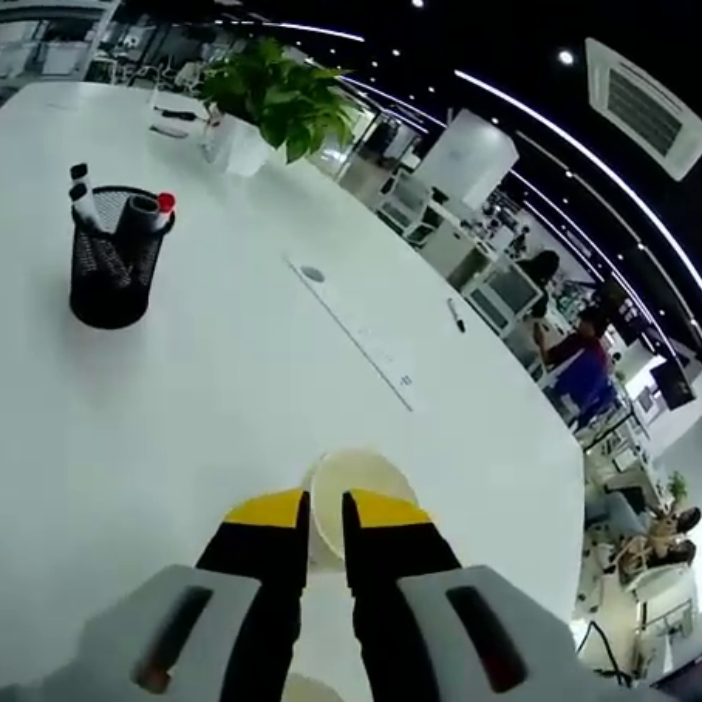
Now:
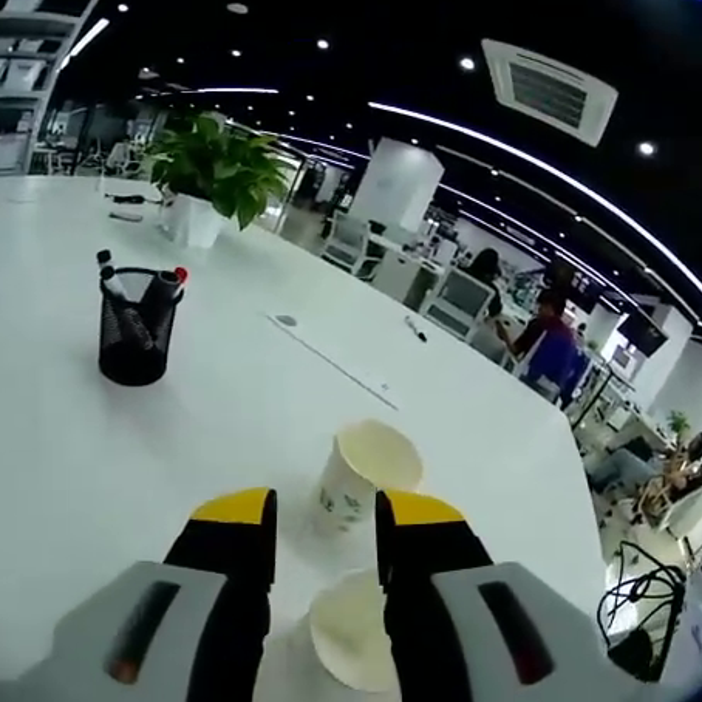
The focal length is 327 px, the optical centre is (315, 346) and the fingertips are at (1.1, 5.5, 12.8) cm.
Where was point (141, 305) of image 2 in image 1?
[114, 236]
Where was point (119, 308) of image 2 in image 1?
[90, 236]
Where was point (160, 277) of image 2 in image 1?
[133, 205]
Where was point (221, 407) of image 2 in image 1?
[201, 371]
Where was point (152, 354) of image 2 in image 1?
[131, 292]
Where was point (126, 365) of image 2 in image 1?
[96, 303]
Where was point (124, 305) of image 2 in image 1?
[93, 234]
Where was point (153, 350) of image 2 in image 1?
[133, 287]
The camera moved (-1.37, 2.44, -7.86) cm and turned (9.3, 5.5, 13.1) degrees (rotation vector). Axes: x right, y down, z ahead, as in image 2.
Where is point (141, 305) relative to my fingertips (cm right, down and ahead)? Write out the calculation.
Same point in image 1: (114, 236)
Lens distortion: too large to triangulate
Estimated depth ≈ 25.9 cm
Right of the camera ≈ -15.5 cm
Down from the camera ≈ -3.6 cm
From the fingertips = (right, down, depth) − fingertips = (-15.5, -3.6, 25.9) − (1.1, 5.5, 12.8) = (-16.6, -9.1, 13.1) cm
If I closed now, would that point be between the fingertips? no
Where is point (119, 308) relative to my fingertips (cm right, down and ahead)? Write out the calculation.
Same point in image 1: (90, 236)
Lens distortion: too large to triangulate
Estimated depth ≈ 25.3 cm
Right of the camera ≈ -17.5 cm
Down from the camera ≈ -3.4 cm
From the fingertips = (right, down, depth) − fingertips = (-17.5, -3.4, 25.3) − (1.1, 5.5, 12.8) = (-18.6, -8.9, 12.5) cm
If I closed now, would that point be between the fingertips? no
